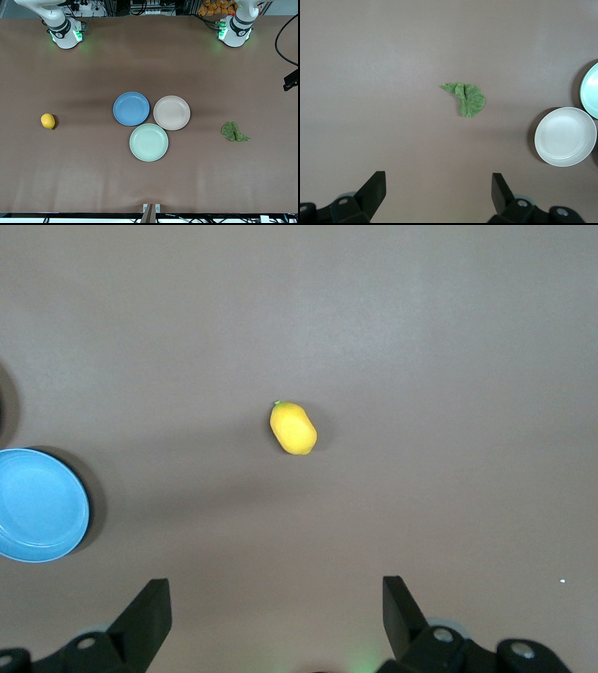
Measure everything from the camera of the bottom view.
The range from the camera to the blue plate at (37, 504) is 0.60 m.
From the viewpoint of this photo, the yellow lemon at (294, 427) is 0.54 m away.
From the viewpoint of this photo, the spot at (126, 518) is 0.62 m away.
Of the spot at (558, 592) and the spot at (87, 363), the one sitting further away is the spot at (558, 592).
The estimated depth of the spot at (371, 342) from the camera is 0.56 m.
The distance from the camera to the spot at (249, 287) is 0.55 m.
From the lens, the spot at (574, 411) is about 0.59 m away.
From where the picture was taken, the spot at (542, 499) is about 0.62 m away.
